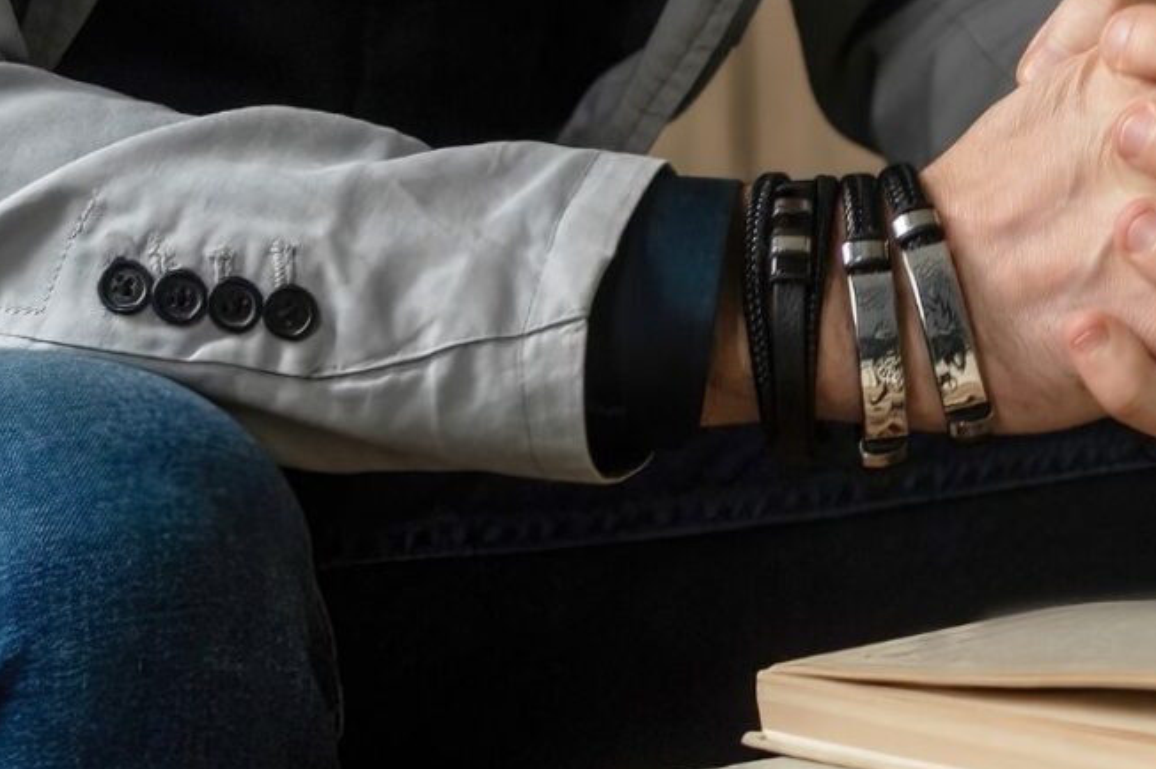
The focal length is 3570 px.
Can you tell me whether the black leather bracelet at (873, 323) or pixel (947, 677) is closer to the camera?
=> pixel (947, 677)
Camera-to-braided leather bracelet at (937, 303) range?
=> 0.880 m
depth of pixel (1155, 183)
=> 0.861 m
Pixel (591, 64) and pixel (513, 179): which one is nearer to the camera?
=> pixel (513, 179)
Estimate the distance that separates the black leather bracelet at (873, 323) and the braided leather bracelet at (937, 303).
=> 0.017 m
